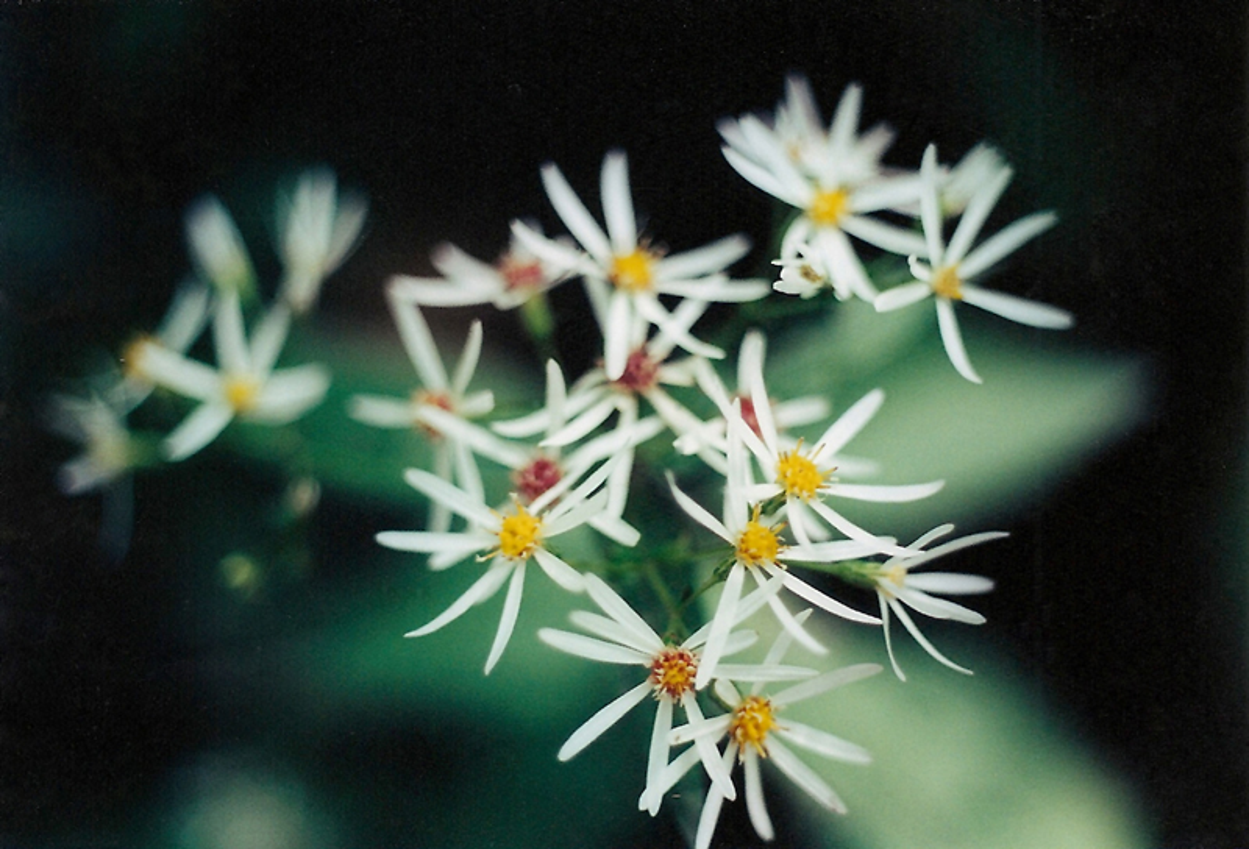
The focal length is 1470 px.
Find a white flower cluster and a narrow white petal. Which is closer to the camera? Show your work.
White flower cluster: at (233, 341), depth ≈ 14.7 cm
Narrow white petal: at (720, 626), depth ≈ 12.4 cm
Comparison: 12.4 < 14.7
Answer: narrow white petal
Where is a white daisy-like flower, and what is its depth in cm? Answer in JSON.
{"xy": [765, 559], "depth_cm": 12.8}
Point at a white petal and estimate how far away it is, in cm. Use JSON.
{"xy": [506, 617], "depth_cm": 13.0}
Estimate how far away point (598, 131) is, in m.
0.152
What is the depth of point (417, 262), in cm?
15.4
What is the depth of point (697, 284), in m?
0.146
